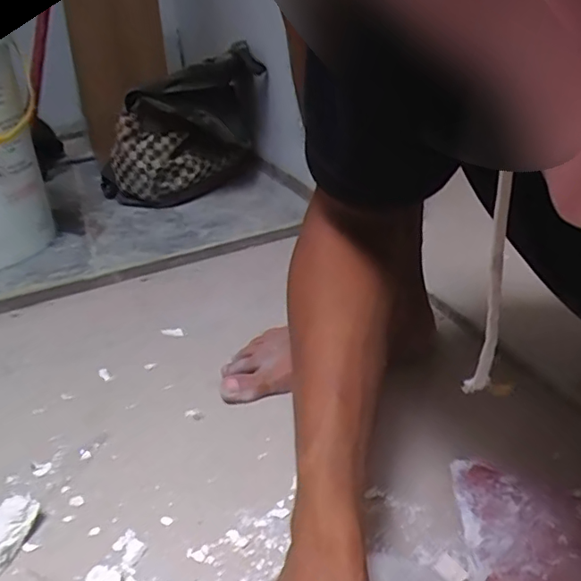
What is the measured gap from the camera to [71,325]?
74.9 cm

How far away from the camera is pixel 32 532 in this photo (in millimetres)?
468

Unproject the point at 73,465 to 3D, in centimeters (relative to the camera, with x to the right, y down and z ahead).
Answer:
(-21.2, 17.1, 53.3)

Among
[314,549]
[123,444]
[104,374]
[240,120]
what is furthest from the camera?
[240,120]

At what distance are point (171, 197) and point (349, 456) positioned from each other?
0.869 m

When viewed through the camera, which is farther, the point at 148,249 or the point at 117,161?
the point at 117,161

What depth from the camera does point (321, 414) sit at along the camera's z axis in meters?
0.338

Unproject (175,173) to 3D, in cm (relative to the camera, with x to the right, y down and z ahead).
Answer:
(-23.3, -23.7, 110.5)

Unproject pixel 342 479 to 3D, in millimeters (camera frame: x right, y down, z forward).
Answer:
(30, 108, 312)

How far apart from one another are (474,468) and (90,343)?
1.585ft

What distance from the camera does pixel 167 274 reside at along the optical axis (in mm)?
853

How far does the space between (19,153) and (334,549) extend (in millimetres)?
860

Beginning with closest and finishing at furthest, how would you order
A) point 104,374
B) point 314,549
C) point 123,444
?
point 314,549
point 123,444
point 104,374

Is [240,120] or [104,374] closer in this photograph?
[104,374]

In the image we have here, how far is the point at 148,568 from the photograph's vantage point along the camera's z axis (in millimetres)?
432

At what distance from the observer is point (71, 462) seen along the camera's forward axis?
1.759ft

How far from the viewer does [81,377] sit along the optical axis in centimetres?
64.6

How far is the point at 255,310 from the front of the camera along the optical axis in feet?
2.534

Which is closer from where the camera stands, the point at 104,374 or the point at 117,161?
the point at 104,374

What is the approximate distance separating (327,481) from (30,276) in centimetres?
70.8

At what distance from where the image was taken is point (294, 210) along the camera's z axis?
1035mm

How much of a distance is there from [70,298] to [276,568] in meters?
0.541

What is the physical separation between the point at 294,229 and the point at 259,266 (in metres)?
0.124
